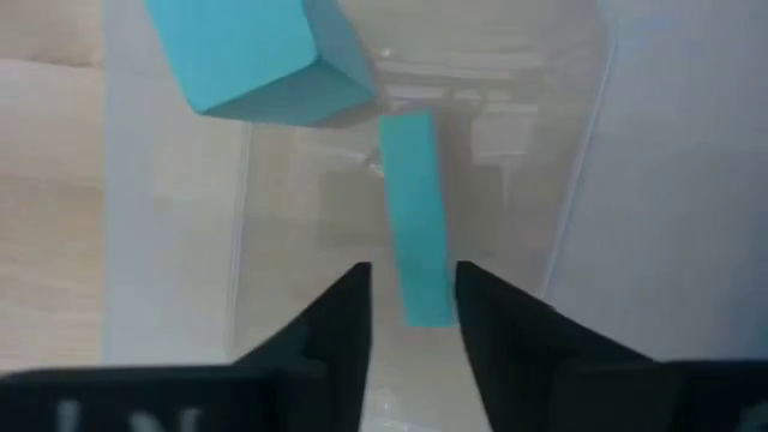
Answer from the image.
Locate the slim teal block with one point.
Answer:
(x=413, y=216)
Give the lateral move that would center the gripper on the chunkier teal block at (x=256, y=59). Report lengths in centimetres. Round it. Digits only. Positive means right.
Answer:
-3
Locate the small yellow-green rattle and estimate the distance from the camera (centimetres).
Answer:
not in view
